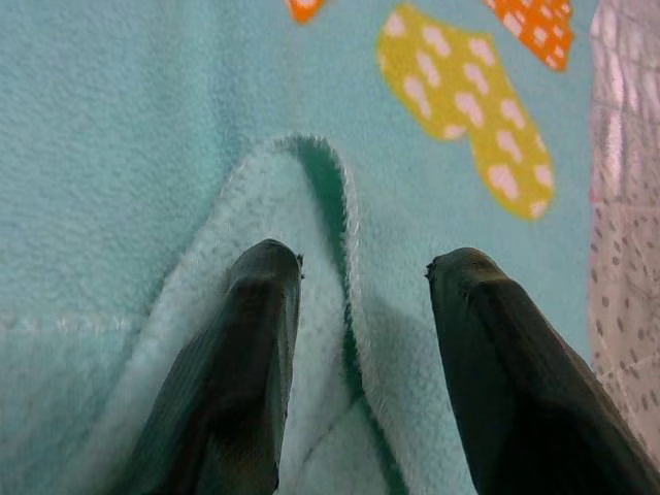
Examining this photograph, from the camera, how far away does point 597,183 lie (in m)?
0.274

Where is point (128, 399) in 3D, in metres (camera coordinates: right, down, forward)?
(-0.041, 0.031, 0.086)

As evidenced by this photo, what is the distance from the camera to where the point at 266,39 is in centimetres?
13.8

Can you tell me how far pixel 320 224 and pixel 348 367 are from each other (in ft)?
0.128

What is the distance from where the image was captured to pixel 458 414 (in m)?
0.084

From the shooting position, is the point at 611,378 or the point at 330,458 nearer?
the point at 330,458

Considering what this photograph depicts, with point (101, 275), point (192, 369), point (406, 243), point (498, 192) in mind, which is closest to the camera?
point (192, 369)

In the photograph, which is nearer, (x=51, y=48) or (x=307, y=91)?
(x=51, y=48)

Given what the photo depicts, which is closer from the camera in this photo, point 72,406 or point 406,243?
point 72,406

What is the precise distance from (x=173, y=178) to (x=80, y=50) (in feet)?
0.132

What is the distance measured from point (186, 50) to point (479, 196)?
0.409 feet

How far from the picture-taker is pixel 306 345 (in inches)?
4.17

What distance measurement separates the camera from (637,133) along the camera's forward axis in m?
0.363

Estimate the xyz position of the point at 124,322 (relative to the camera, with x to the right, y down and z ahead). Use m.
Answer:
(-0.043, 0.016, 0.088)

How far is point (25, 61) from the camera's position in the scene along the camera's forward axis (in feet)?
0.320

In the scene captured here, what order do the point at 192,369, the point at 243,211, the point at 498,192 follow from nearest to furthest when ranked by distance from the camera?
the point at 192,369
the point at 243,211
the point at 498,192

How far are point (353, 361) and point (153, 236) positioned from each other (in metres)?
0.057

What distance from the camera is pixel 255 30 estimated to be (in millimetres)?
137

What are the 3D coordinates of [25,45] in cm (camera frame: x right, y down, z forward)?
(-7.1, -4.6, 9.9)

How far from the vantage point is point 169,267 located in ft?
0.317

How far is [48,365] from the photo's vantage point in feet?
0.260

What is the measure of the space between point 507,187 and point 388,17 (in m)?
0.095

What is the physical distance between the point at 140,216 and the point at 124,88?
0.118ft
